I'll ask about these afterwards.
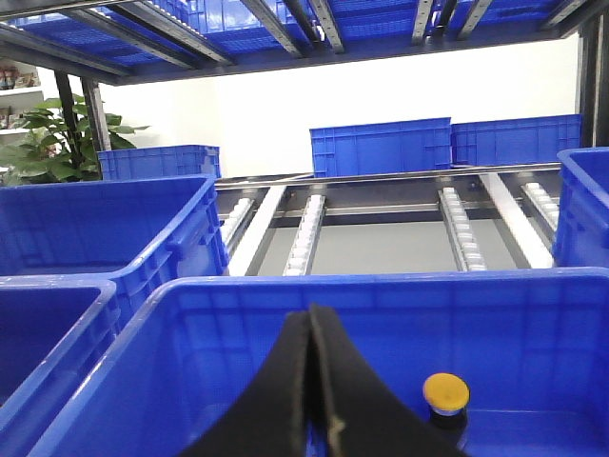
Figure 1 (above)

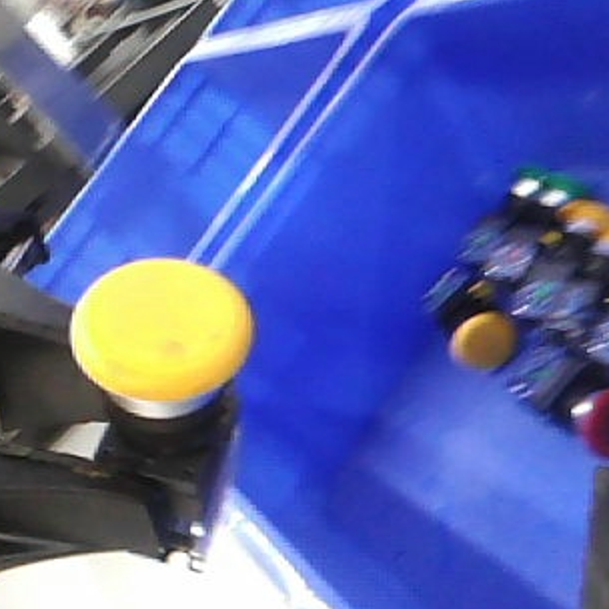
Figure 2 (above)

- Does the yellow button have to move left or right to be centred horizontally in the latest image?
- right
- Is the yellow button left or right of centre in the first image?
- right
